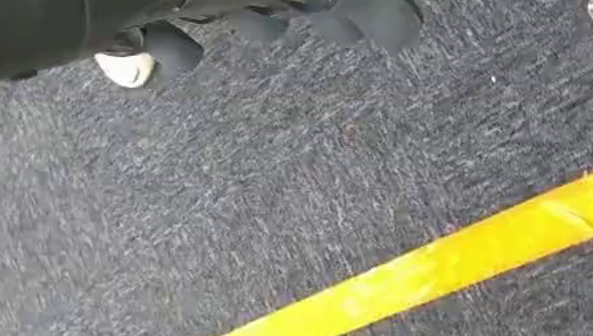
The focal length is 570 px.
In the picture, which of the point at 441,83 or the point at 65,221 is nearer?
the point at 441,83

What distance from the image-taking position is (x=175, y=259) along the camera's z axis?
81.7 centimetres

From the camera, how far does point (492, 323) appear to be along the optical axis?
0.62 m

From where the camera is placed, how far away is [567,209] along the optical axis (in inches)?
22.85

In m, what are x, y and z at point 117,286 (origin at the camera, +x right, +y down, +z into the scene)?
(-0.283, 0.187, 0.874)

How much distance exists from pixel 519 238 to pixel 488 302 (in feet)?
0.26

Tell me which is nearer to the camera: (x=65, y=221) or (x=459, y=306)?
(x=459, y=306)

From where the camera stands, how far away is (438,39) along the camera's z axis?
63.2 centimetres

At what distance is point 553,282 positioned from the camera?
1.924ft

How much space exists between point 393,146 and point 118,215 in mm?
443

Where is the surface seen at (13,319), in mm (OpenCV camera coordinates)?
(-521, 278, 1004)

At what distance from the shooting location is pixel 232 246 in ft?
2.52

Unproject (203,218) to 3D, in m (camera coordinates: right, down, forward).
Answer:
(-0.130, 0.072, 0.788)

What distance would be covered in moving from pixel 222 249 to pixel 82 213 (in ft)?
0.88

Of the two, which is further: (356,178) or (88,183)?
(88,183)

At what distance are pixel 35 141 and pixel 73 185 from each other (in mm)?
108

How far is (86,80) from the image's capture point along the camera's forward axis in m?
0.86

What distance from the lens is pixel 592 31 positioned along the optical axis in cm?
56.8

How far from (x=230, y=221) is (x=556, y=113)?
1.364 ft

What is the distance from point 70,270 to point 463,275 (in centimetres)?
63.4

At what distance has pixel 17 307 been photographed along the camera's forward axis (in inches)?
39.17
